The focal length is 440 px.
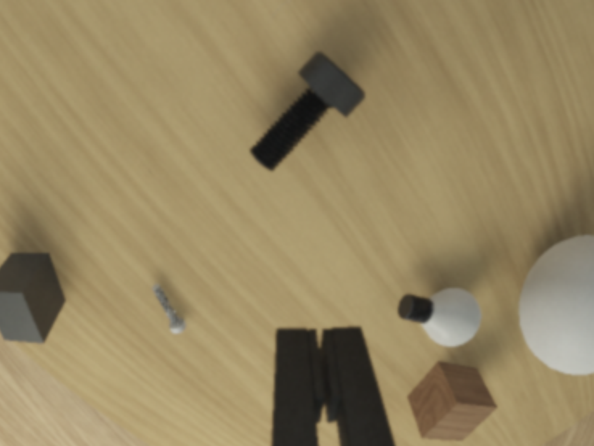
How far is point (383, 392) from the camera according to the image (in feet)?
0.786

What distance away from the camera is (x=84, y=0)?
127 millimetres

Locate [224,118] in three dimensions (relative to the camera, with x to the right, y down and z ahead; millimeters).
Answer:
(-26, -38, 155)

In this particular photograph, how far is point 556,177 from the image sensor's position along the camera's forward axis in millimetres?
183

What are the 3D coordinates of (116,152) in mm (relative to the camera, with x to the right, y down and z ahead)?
(-69, -26, 156)

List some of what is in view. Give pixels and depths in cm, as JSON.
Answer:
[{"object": "block", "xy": [24, 297], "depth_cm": 15.0}, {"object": "bulb", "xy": [443, 314], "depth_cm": 18.5}, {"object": "ball", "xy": [583, 305], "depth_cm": 15.5}, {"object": "bolt", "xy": [308, 110], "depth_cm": 14.1}, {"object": "cube", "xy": [449, 401], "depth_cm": 21.0}]

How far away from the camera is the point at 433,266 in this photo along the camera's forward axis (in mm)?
198

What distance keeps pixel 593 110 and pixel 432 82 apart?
0.290 ft

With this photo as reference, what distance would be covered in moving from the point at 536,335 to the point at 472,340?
2.20 inches

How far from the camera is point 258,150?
0.148 metres

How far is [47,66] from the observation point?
0.449 feet

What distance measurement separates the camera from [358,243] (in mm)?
187

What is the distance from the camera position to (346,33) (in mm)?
144
